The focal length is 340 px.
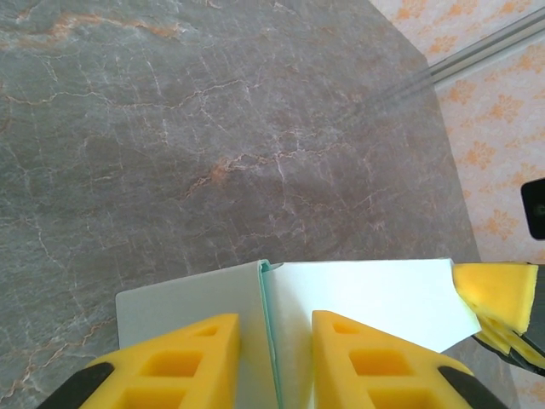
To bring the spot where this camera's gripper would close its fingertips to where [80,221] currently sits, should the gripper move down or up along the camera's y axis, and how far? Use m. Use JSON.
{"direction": "up", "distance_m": 0.027}

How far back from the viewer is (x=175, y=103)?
0.211 meters

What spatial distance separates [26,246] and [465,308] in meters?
0.220

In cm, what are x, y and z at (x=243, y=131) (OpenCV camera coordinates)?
(-1.9, -5.4, 24.7)

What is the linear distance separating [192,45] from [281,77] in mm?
94

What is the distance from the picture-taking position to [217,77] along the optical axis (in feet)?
0.797

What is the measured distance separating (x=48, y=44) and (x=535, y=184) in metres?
0.306

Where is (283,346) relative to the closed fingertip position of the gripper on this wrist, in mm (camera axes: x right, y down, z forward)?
(3, 7, 4)

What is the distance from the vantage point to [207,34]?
0.812 ft

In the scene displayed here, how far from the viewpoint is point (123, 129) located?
182mm

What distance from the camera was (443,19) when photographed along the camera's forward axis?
590mm

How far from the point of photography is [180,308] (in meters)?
0.129

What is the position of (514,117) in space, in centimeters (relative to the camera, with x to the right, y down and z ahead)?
(46.2, -16.5, 62.2)

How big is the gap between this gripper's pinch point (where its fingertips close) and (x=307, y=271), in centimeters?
2.7

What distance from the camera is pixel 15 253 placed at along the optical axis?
13.5 cm

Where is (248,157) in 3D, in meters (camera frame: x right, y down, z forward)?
(-0.015, -0.035, 0.244)

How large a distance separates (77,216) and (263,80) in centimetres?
18.8

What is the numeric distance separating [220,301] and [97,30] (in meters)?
0.169

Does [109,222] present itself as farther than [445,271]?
No

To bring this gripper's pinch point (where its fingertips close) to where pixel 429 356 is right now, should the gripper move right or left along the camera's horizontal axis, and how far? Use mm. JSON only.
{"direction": "right", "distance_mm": 31}

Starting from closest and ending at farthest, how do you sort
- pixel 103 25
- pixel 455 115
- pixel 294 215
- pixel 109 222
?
pixel 109 222 < pixel 103 25 < pixel 294 215 < pixel 455 115

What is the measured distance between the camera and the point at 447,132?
70.6 cm

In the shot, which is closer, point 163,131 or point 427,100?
point 163,131

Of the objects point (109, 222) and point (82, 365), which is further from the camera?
point (109, 222)

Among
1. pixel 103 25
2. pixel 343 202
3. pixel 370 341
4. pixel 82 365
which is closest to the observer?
pixel 370 341

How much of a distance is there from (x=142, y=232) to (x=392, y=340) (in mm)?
138

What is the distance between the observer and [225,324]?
82 mm
